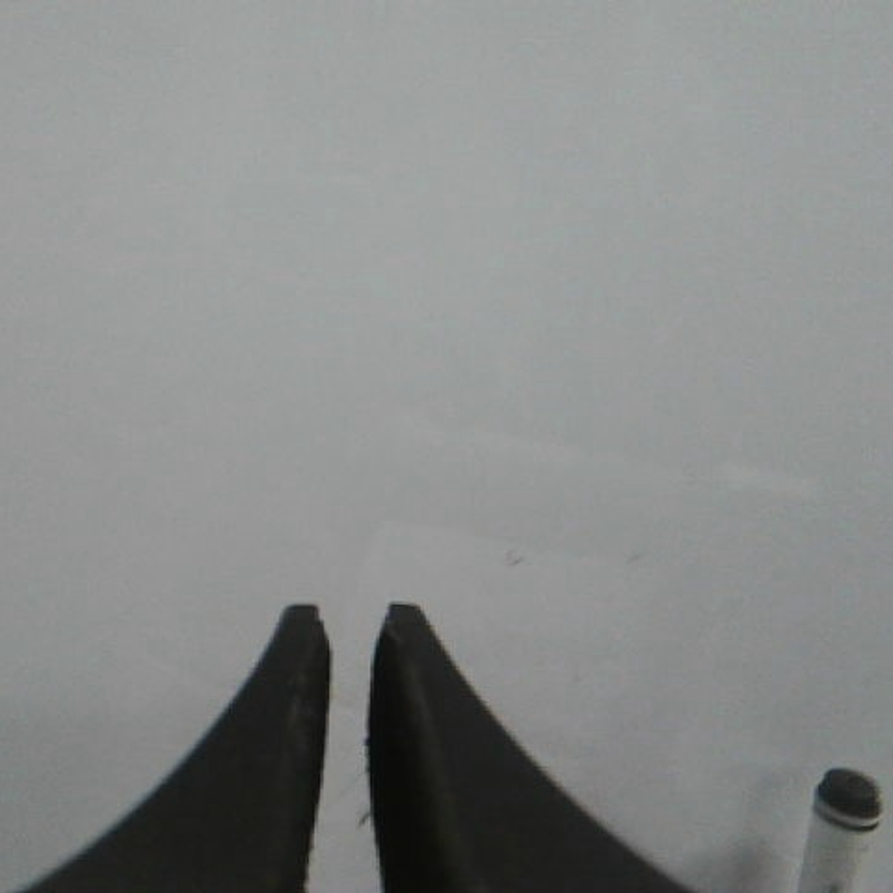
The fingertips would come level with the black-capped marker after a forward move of eight centimetres.
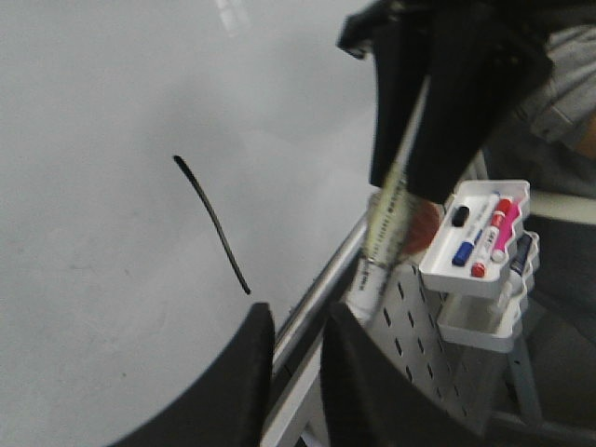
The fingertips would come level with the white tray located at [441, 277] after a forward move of thirty-five centimetres.
